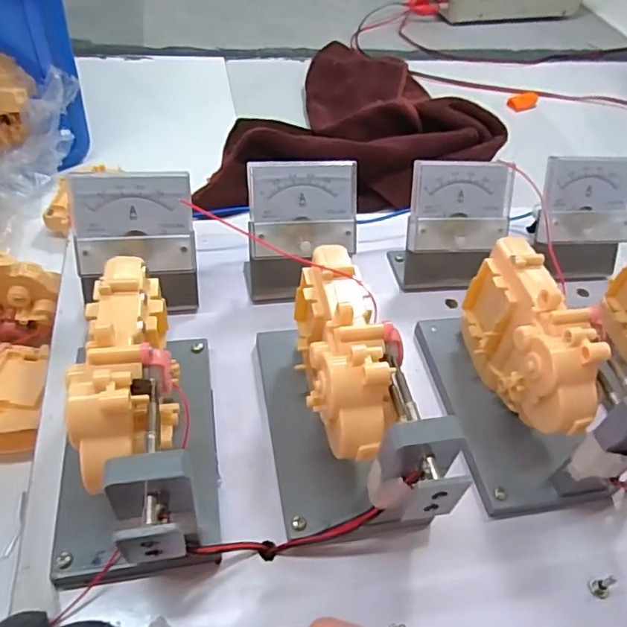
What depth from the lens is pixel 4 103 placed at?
18.14 inches

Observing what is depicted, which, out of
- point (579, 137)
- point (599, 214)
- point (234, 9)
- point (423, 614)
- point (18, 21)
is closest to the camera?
point (423, 614)

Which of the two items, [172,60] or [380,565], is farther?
[172,60]

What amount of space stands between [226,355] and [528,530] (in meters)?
0.18

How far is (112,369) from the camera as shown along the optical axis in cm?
20.3

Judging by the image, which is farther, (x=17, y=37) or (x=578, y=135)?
(x=578, y=135)

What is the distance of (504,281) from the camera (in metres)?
0.28

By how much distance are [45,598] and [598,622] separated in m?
0.23

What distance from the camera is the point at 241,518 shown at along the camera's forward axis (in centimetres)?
25.2

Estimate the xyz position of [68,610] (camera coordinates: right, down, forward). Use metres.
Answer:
(-0.098, 0.119, 0.219)

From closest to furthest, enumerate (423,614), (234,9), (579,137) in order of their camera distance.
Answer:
1. (423,614)
2. (579,137)
3. (234,9)

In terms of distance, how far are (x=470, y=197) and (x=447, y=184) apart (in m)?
0.02

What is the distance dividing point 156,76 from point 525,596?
0.66 m

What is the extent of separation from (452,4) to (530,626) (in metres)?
0.90

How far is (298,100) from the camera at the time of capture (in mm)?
668

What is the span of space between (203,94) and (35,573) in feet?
1.86

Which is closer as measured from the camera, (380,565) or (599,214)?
(380,565)

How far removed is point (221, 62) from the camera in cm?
72.0

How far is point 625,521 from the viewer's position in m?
0.27

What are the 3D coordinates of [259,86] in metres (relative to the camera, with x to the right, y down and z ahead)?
(-0.067, -0.283, 0.680)

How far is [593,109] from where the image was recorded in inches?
28.64

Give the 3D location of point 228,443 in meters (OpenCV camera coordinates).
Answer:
(-0.043, 0.066, 0.278)

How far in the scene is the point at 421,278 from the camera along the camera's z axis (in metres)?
0.36
